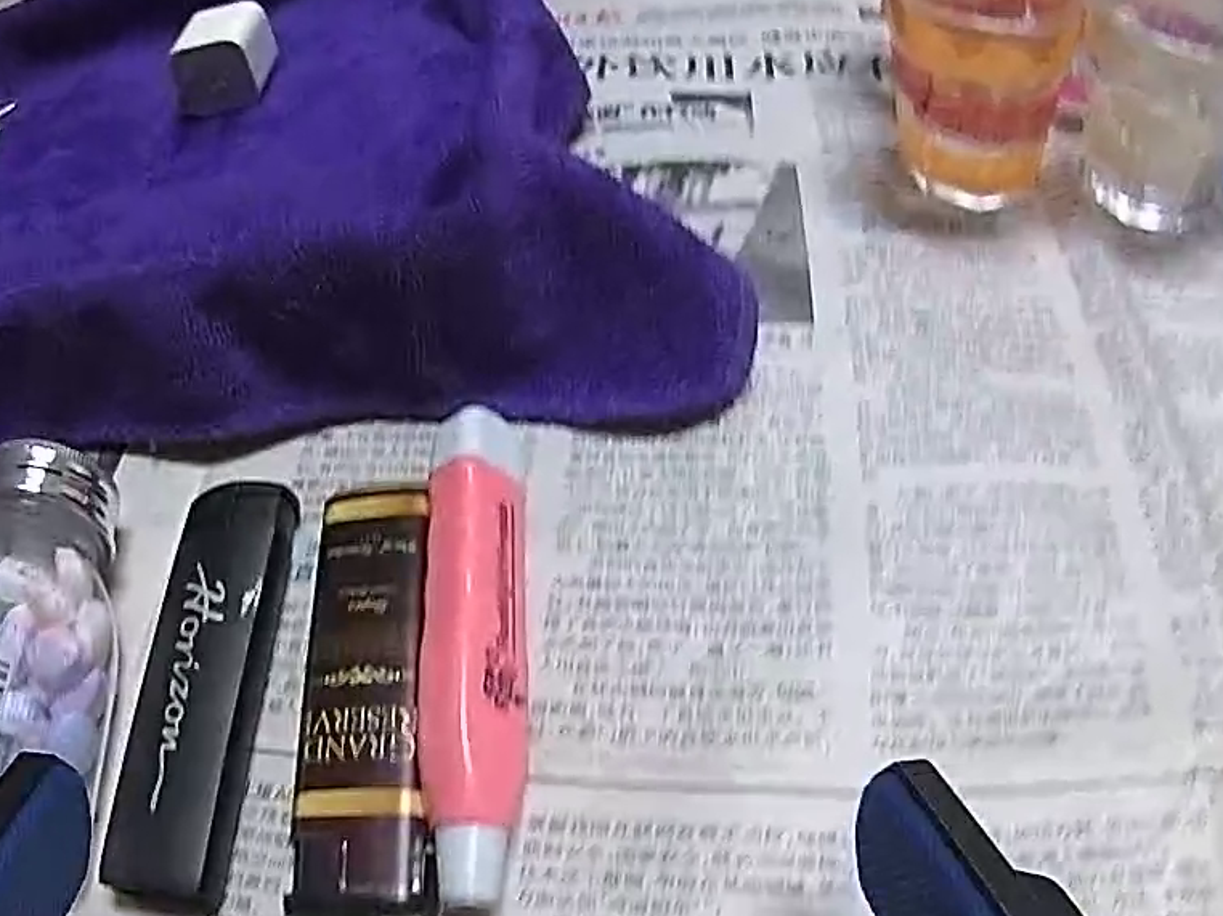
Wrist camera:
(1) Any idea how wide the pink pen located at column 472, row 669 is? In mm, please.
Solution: approximately 16 millimeters
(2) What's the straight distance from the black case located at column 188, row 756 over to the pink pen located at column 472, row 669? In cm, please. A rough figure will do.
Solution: approximately 5 centimeters
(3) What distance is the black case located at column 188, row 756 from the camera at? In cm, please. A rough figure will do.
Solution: approximately 15 centimeters
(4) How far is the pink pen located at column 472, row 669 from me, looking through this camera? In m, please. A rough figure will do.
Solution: approximately 0.15 meters
